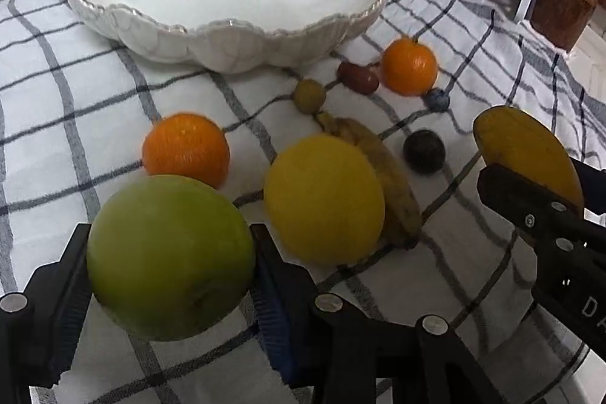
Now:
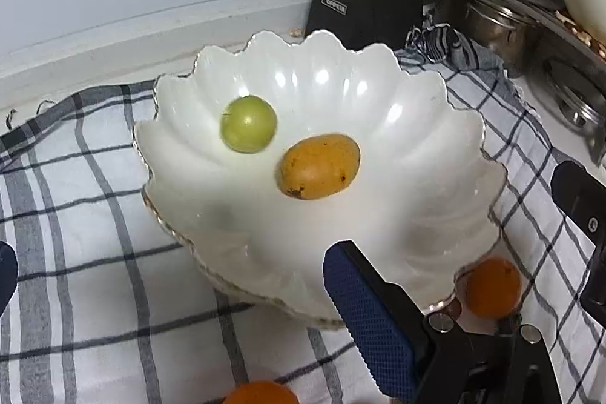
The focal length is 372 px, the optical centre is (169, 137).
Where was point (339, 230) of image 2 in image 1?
hidden
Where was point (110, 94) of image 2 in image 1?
out of view
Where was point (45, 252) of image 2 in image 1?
out of view
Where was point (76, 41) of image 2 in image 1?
out of view
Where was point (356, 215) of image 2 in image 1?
[259, 21]
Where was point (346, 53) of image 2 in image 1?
out of view
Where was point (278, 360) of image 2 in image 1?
hidden
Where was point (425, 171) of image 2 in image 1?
out of view
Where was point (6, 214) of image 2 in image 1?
out of view
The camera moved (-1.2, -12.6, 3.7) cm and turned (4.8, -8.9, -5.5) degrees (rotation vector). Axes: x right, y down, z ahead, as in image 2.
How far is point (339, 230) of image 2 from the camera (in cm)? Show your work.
In image 1: hidden, so can't triangulate
Estimated depth ≈ 25.4 cm
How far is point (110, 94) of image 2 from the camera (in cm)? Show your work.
In image 1: out of view, so can't triangulate
Estimated depth ≈ 39.7 cm
